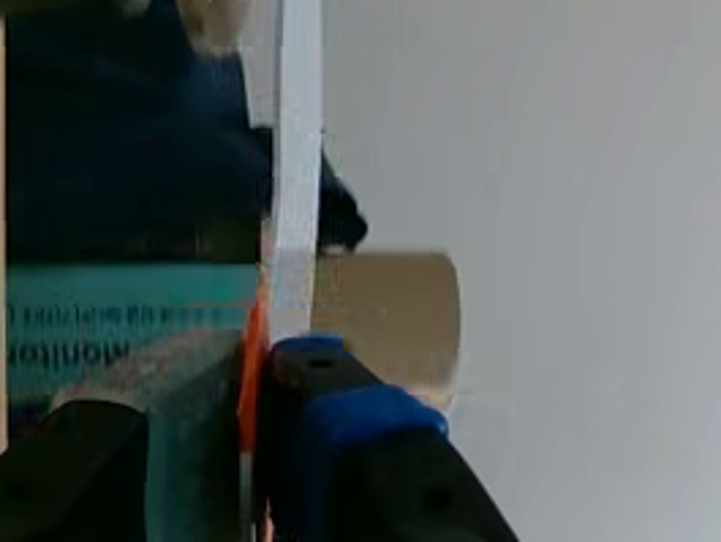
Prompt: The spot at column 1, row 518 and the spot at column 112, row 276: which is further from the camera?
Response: The spot at column 112, row 276.

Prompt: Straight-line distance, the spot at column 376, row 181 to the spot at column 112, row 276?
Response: 0.517 meters.

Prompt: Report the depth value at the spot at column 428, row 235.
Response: 1.070 meters.

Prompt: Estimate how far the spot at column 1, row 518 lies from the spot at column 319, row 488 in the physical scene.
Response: 0.031 meters.

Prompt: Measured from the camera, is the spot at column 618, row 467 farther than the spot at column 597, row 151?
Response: Yes.

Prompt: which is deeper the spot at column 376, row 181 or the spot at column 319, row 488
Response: The spot at column 376, row 181.

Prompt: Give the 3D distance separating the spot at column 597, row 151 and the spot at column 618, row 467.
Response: 0.460 meters.

